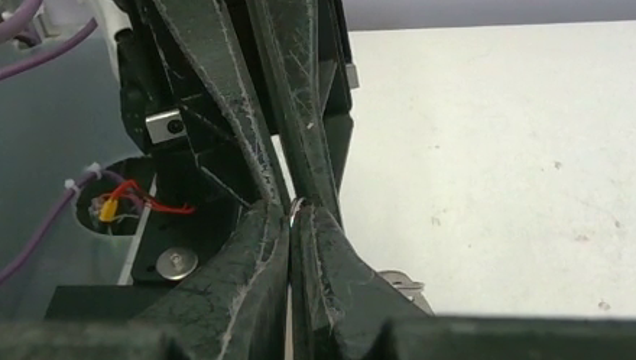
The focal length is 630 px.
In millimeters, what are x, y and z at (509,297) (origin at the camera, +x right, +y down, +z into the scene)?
(128, 78, 427)

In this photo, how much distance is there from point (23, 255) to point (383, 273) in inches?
10.64

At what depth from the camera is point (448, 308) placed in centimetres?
42.4

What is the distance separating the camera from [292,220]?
0.15 meters

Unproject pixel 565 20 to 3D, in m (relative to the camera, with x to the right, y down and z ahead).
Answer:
(0.286, -0.184, 0.721)

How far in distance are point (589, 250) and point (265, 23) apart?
360mm

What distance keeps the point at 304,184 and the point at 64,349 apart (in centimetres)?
13.2

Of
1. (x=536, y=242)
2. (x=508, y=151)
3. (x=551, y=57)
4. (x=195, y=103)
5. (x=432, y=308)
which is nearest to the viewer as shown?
(x=195, y=103)

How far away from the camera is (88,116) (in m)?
0.61

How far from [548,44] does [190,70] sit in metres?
0.55

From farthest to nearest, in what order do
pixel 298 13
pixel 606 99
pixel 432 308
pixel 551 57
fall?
1. pixel 551 57
2. pixel 606 99
3. pixel 432 308
4. pixel 298 13

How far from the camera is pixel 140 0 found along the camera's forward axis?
182mm

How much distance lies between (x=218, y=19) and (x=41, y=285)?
0.36 m

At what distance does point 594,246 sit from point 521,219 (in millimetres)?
54

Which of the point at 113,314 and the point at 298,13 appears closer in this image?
the point at 298,13

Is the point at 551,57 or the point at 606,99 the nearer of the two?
the point at 606,99

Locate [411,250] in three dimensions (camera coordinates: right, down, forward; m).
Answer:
(0.067, 0.051, 0.462)

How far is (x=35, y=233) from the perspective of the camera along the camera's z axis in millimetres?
491

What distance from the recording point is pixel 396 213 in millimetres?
490

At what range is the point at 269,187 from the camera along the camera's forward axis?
161 mm

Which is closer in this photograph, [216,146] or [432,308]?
[216,146]

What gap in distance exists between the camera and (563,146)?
53.4 centimetres

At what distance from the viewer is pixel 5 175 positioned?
0.55 m
